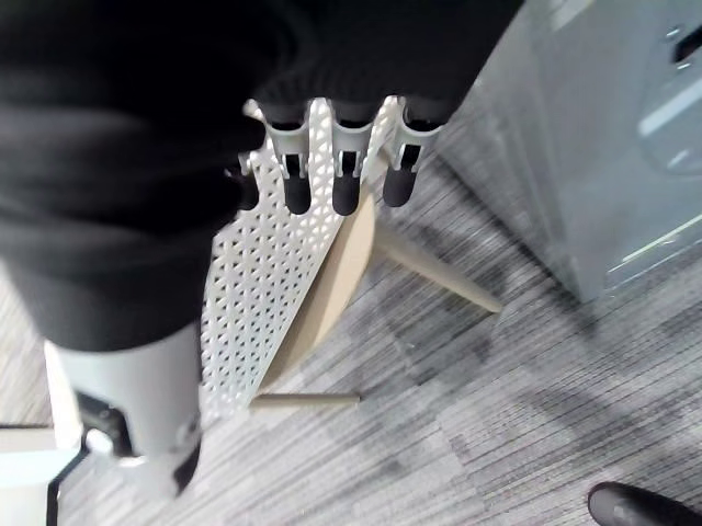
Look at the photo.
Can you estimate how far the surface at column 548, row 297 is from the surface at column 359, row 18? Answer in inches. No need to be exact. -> 22
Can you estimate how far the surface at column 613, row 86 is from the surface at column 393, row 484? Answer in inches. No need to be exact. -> 24
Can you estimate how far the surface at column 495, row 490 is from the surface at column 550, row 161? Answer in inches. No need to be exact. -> 20
